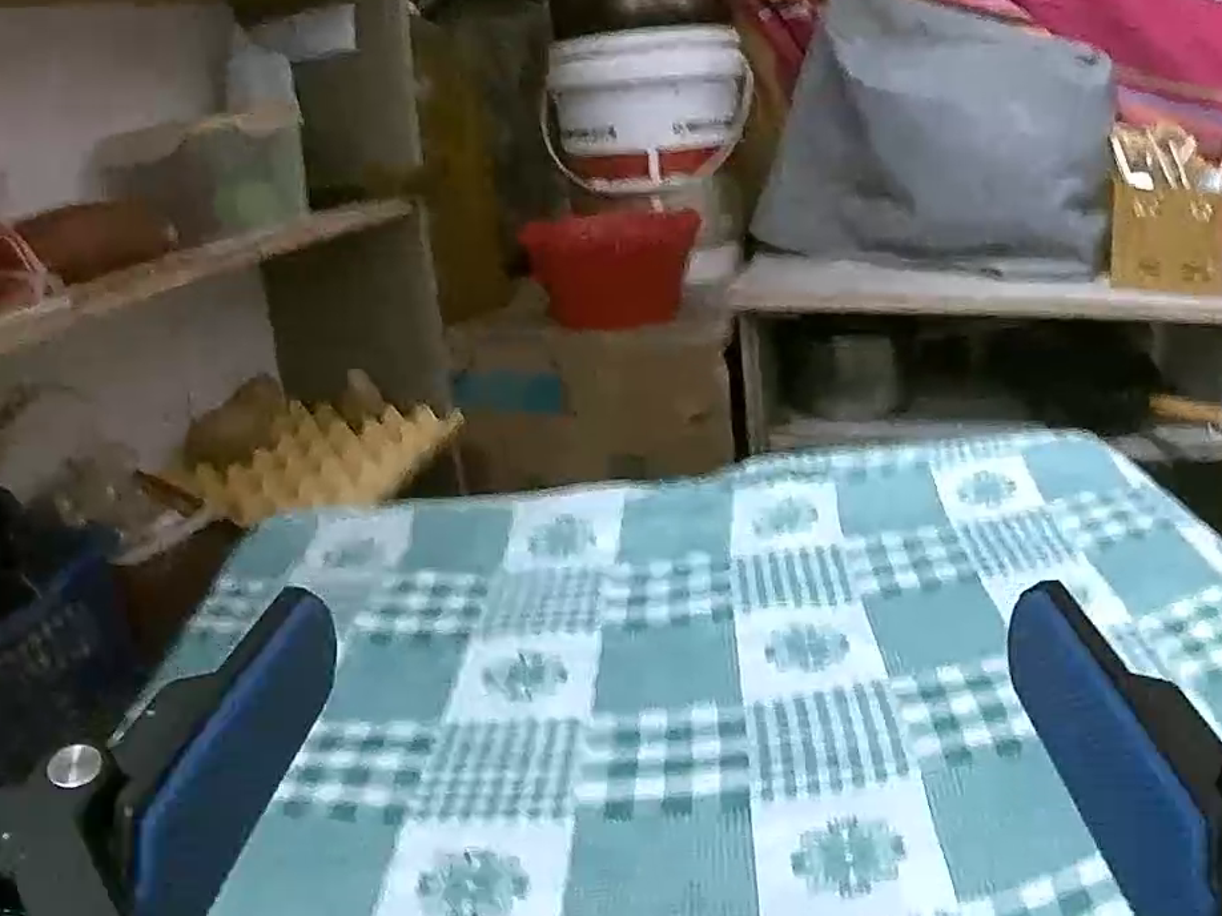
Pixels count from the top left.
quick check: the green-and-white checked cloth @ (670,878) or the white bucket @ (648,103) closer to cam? The green-and-white checked cloth, I think.
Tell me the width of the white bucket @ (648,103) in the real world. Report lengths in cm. I'd say 30.5 centimeters.
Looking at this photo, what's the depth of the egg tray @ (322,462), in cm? It's about 85.3 centimeters away.
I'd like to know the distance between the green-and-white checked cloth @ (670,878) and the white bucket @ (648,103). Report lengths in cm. 99.5 centimeters or so.
